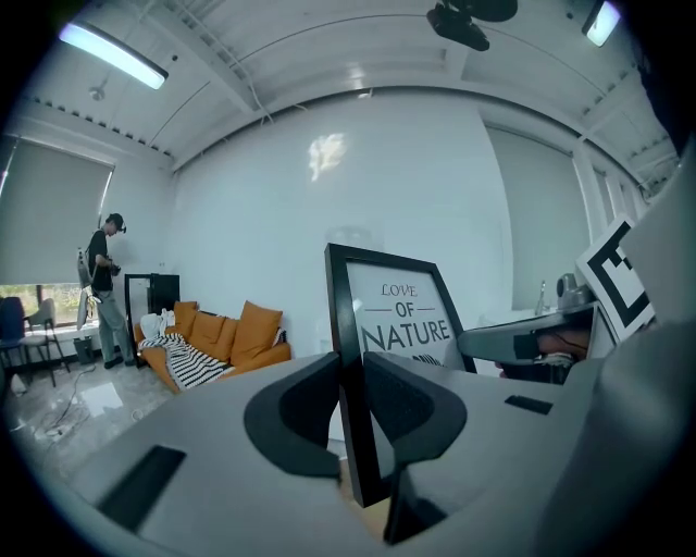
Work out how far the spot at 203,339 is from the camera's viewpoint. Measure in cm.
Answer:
112.5 cm
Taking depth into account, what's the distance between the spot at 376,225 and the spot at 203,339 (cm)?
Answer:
174.0 cm
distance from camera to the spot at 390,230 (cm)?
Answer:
105.7 cm
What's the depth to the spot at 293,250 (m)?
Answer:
1.208 m
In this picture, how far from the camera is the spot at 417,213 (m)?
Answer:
1.017 m
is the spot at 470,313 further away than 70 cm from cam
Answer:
Yes
